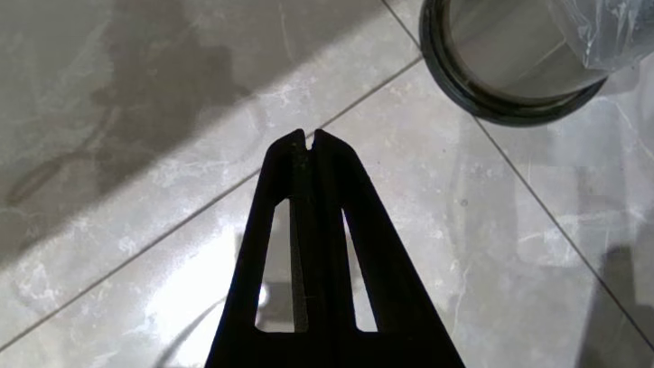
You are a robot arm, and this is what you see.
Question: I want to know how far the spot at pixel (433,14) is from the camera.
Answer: 70.7 cm

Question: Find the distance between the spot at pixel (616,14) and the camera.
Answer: 41.5 cm

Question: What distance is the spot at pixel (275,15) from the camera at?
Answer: 71.3 cm

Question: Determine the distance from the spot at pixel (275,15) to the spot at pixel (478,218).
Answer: 33.8 cm

